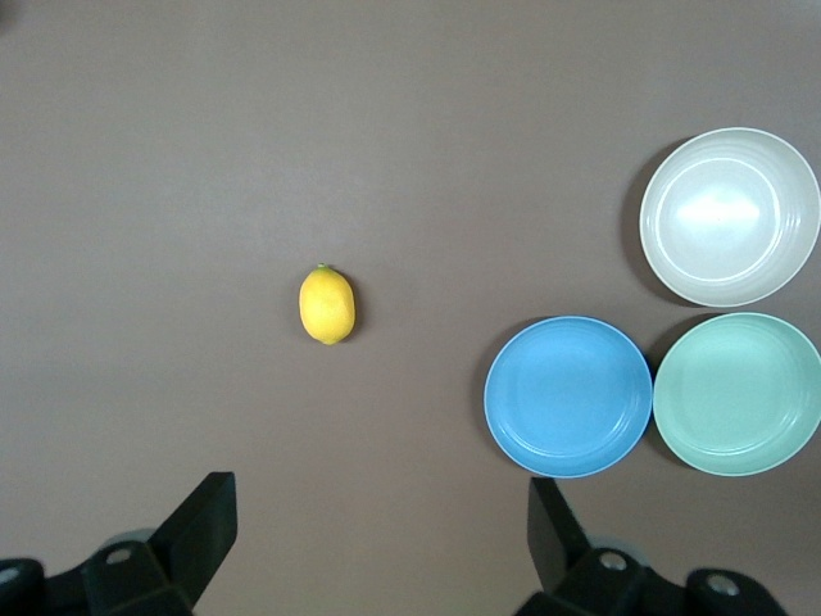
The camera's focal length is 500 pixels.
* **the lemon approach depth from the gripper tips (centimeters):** 39.3
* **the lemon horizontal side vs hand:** left
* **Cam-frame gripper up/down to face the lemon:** up
